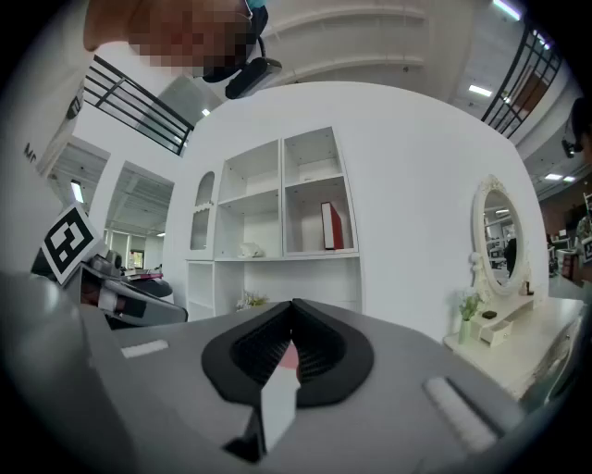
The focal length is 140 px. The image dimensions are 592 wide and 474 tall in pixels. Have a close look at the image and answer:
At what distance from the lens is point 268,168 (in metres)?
0.906

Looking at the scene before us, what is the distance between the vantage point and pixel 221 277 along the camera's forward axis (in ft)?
2.302

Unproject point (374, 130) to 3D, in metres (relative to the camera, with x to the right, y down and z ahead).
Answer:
(0.524, -0.685, 0.728)

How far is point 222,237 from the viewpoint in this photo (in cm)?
74.6

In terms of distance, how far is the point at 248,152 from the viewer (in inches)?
29.43

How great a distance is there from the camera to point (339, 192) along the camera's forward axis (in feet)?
2.142

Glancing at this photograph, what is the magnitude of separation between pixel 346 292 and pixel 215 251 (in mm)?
715

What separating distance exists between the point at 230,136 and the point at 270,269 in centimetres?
144.7

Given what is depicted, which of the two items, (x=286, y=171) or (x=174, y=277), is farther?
(x=174, y=277)

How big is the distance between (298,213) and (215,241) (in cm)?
47.4

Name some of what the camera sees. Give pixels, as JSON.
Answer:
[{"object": "oval mirror", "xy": [499, 243]}]

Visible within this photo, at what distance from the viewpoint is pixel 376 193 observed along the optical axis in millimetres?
673

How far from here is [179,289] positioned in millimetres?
1149

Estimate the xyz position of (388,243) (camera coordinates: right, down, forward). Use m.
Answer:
(0.457, 0.050, 0.613)

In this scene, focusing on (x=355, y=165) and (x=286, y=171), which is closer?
(x=286, y=171)

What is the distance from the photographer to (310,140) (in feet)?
2.196

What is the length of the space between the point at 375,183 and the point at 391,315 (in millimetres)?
684

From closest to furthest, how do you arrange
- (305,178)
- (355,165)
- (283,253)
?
(283,253), (355,165), (305,178)
